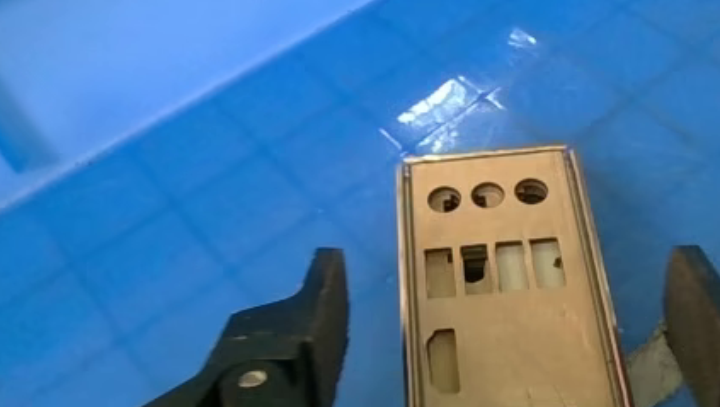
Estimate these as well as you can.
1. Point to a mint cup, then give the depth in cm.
not in this picture
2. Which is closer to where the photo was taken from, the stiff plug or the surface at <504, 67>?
not in view
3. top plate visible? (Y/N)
Y
